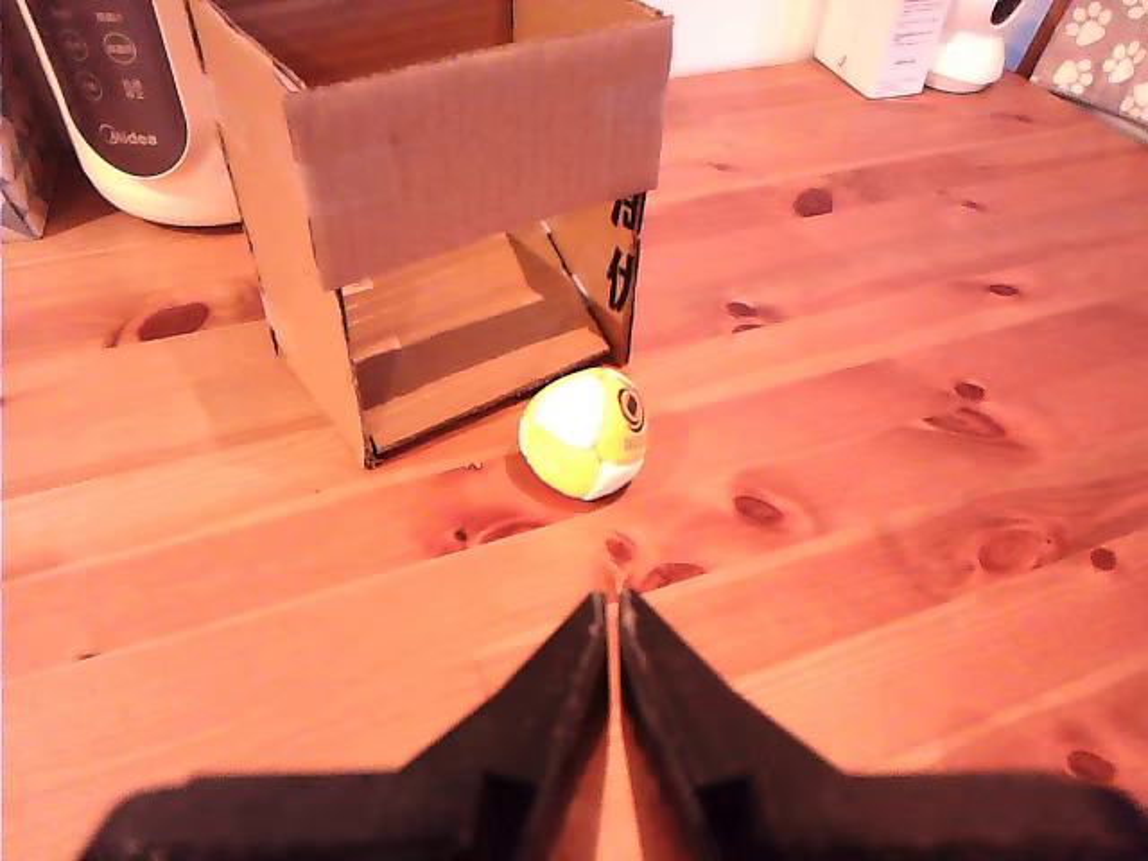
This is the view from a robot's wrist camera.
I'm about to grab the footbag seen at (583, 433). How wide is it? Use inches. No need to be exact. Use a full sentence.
The breadth of the footbag seen at (583, 433) is about 2 inches.
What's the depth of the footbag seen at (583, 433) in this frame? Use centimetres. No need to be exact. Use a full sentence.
The distance from the camera to the footbag seen at (583, 433) is 34 centimetres.
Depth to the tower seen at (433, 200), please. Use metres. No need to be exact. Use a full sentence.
The distance between the lens and the tower seen at (433, 200) is 0.30 metres.
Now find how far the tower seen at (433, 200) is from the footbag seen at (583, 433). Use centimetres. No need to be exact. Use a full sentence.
Measured in 3D, the distance from the footbag seen at (583, 433) to the tower seen at (433, 200) is 11 centimetres.
